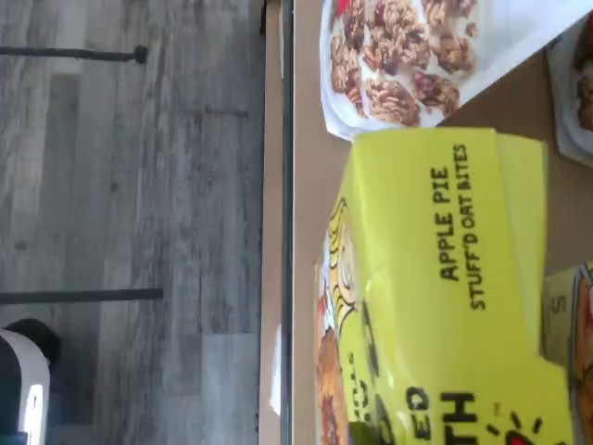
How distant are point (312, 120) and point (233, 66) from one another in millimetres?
851

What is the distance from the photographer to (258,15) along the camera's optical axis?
1.132 m

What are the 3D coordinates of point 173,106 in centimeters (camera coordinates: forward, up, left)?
(106.5, 24.0, 24.8)

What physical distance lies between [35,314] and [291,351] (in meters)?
0.809

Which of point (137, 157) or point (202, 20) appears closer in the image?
point (137, 157)

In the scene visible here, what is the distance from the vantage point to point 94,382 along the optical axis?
92.9cm

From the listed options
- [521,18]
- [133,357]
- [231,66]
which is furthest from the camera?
[231,66]

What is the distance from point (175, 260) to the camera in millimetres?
992

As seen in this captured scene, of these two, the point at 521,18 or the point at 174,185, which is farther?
the point at 174,185

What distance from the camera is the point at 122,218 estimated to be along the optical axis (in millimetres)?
1002

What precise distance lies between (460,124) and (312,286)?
126 millimetres

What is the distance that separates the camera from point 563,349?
10.48 inches

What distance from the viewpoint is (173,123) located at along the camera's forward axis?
105.5 cm

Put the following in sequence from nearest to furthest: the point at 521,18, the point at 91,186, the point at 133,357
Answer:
the point at 521,18 < the point at 133,357 < the point at 91,186

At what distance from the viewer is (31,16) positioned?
108.5 centimetres

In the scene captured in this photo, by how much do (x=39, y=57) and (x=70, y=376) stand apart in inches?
23.52

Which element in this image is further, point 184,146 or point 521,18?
point 184,146

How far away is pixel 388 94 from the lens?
244mm

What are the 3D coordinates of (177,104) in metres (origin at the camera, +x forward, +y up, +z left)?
(1.066, 0.244, 0.242)

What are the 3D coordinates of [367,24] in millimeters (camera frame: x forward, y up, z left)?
(237, 88, -27)

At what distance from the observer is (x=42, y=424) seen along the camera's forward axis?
660 mm

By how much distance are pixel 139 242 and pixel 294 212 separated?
76.1 cm

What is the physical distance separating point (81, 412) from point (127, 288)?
0.210 metres
